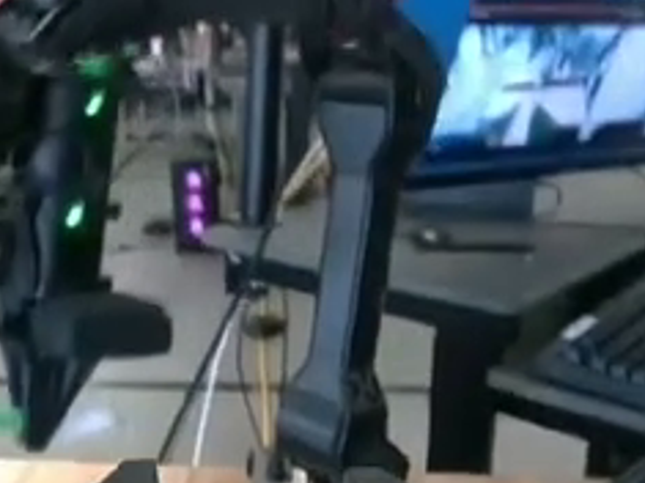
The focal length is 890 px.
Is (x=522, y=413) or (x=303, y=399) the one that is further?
(x=522, y=413)

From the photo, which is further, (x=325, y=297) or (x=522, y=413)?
(x=522, y=413)

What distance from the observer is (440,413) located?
3.378 feet

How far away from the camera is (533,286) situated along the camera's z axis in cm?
100.2

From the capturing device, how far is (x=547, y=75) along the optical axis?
106.6cm

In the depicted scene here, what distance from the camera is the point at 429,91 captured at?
655 millimetres

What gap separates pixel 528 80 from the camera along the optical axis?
3.449 feet

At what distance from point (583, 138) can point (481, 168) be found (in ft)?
0.506

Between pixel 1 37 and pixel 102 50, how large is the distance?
2.05 inches

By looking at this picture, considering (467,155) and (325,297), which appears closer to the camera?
(325,297)

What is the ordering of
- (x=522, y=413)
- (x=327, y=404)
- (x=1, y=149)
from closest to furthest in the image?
1. (x=1, y=149)
2. (x=327, y=404)
3. (x=522, y=413)

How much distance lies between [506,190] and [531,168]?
16.1 centimetres

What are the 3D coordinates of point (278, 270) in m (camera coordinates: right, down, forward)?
(-0.059, 0.038, 1.132)

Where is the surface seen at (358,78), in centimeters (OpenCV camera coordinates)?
(2.0, -10.9, 63.4)

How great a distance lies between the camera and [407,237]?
1.163m

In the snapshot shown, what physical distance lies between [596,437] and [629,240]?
0.361 meters

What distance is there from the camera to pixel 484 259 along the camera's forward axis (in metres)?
1.090

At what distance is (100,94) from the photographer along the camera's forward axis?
0.453 metres

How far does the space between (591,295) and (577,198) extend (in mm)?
313

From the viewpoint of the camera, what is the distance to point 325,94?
65.1 cm

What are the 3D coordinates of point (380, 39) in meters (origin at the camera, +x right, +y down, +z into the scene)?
(0.034, -0.131, 0.621)

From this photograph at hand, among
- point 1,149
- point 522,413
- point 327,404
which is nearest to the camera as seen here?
point 1,149

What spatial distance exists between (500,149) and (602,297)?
0.207 metres
